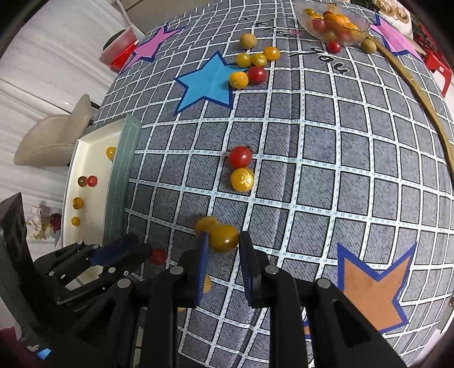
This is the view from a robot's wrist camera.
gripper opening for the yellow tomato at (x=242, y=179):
21 millimeters
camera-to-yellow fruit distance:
154 millimeters
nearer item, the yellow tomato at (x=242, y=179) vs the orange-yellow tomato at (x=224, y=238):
The orange-yellow tomato
